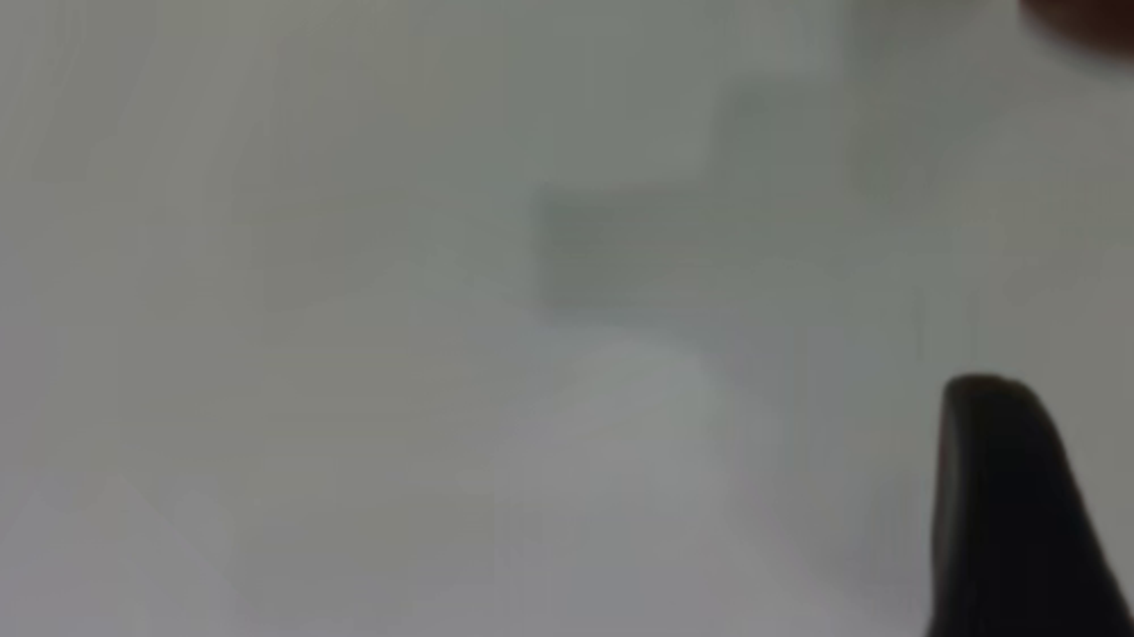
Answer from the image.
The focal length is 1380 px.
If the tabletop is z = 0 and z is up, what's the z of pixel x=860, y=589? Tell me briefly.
Its height is 0.0 inches.
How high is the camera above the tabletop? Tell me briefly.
It's 9.3 inches up.
